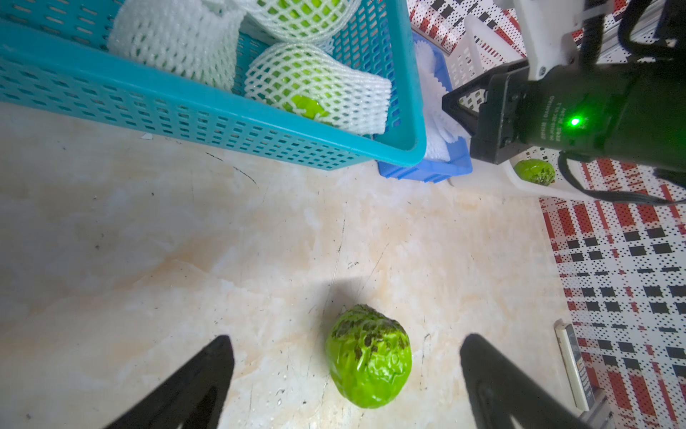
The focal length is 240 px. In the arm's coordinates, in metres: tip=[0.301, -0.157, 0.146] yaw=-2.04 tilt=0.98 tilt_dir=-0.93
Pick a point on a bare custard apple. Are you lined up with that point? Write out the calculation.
Bare custard apple: at (368, 355)
Spot straight below the gripper: (258, 329)
Gap right in the picture ~ 0.068 m
Gap up in the picture ~ -0.016 m
Picture right, in the arm's axes = (cos(yaw), sin(yaw)) = (cos(-2.04), sin(-2.04)) = (-0.452, -0.892)
Picture up, in the arm's axes = (-sin(yaw), cos(yaw)) = (0.892, -0.452)
Move = gap right * picture right + gap up * picture up = 0.068 * (-0.452, -0.892) + (-0.016) * (0.892, -0.452) = (-0.045, -0.053) m
Target = tip + move = (0.301, -0.157) + (-0.045, -0.053) = (0.256, -0.210) m
Distance to move = sqrt((-0.045)**2 + (-0.053)**2) = 0.070 m
Lined up (within 0.02 m)? 0.070 >= 0.02, so no
